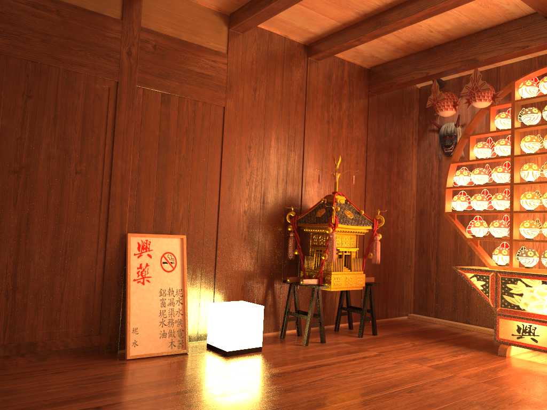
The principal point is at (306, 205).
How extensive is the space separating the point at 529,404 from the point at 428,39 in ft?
9.56

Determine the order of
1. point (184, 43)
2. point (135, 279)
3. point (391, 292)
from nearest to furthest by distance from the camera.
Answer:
point (135, 279)
point (184, 43)
point (391, 292)

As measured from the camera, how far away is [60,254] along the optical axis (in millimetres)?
2899

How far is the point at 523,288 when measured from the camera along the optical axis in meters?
3.46

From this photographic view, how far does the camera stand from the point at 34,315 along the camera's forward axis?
281 centimetres

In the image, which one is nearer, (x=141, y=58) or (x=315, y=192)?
(x=141, y=58)

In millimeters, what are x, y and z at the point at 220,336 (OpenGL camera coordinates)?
(-584, -892, -3198)

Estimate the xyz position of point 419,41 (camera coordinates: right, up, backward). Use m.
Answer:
(0.97, 1.41, -4.06)

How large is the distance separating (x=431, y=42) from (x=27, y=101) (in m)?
3.12

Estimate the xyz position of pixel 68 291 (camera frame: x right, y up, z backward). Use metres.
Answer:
(-1.47, -0.54, -2.93)

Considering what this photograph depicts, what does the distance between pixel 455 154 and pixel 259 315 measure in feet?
7.25

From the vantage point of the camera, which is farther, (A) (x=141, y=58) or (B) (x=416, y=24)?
(B) (x=416, y=24)

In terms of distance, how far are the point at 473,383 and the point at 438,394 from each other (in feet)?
1.14

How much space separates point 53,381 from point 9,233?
0.90 metres

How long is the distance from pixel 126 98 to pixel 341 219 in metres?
1.78

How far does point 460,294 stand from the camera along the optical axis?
4.68 m

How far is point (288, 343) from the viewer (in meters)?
3.60

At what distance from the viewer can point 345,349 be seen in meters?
3.46

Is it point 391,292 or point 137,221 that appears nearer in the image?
point 137,221

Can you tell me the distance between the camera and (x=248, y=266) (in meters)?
3.76

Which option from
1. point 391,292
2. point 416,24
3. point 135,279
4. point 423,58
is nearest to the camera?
point 135,279

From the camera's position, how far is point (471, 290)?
181 inches

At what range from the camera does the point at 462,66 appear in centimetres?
393
